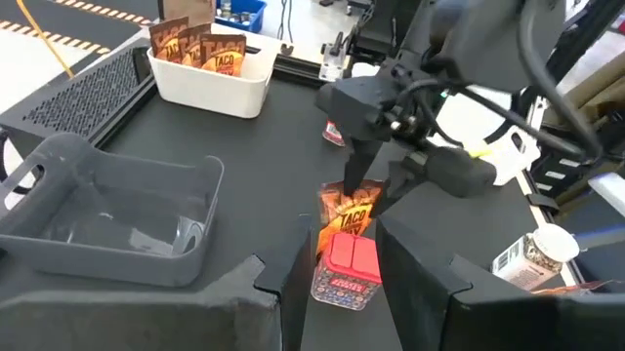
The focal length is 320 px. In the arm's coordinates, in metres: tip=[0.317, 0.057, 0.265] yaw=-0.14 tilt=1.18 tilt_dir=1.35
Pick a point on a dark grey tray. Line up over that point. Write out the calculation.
Dark grey tray: at (109, 220)
Going straight down, the gripper lands: below the image
Error right in the image: about -0.218 m
Error up in the image: about 0.177 m
Image right, in the arm's axes = (cos(yaw), sin(yaw)) = (cos(-0.14), sin(-0.14)) = (0.990, -0.140)
Image up, in the arm's axes = (-sin(yaw), cos(yaw)) = (0.140, 0.990)
Move = error right * image right + error up * image up = -0.218 * (0.990, -0.140) + 0.177 * (0.140, 0.990) = (-0.191, 0.206) m
Target = tip + move = (0.317, 0.057) + (-0.191, 0.206) = (0.126, 0.263) m
Length of the move = sqrt((-0.191)^2 + 0.206^2) = 0.281 m
Lined up to begin with (within 0.02 m)? 0.281 >= 0.02, so no
